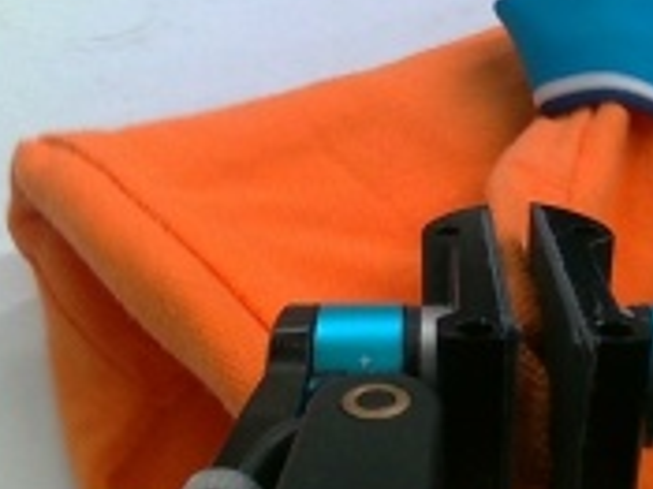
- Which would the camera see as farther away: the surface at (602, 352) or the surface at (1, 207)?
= surface at (1, 207)
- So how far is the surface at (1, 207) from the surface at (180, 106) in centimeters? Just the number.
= 6.0
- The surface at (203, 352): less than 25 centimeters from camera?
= Yes
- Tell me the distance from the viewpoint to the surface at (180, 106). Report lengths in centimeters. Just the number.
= 24.0
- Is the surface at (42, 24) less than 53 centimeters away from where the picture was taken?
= Yes
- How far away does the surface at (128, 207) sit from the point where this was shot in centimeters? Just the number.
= 13.6
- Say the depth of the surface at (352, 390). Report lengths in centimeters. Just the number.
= 7.3
